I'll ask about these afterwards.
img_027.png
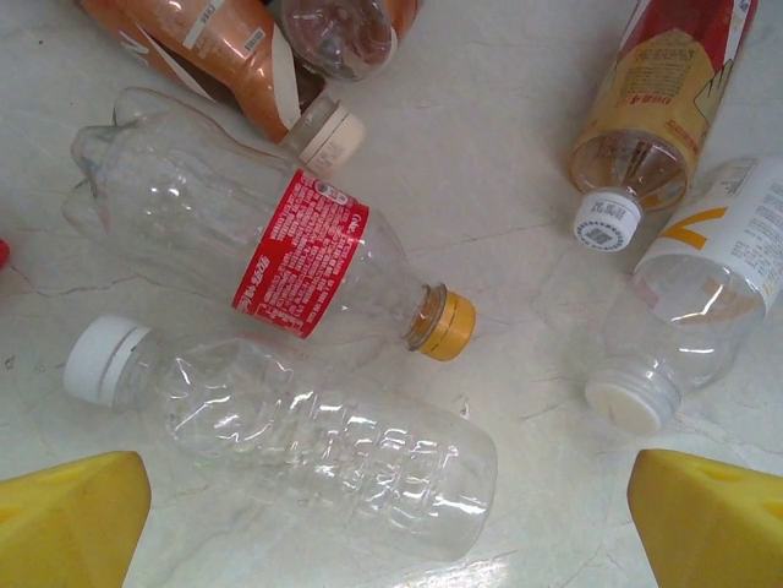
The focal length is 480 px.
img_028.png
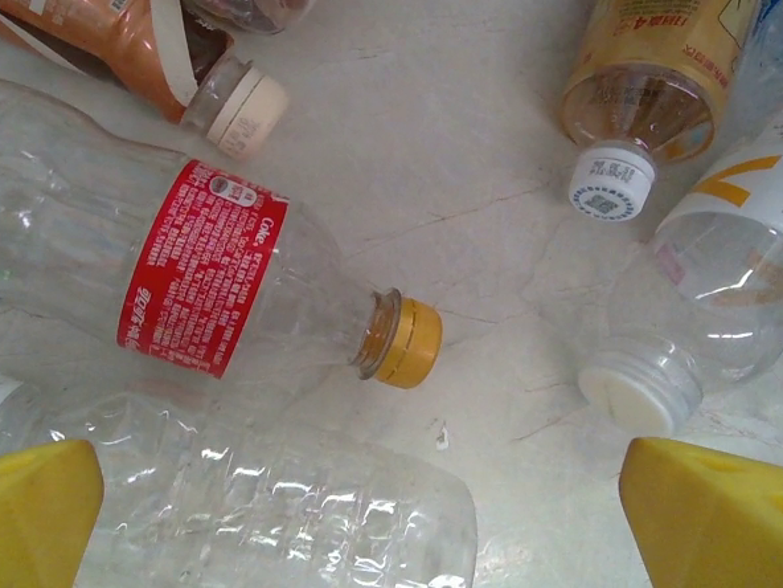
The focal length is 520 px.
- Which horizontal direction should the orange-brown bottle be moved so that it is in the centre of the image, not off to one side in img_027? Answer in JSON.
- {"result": "right"}
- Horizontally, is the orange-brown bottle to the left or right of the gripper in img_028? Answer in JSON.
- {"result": "right"}
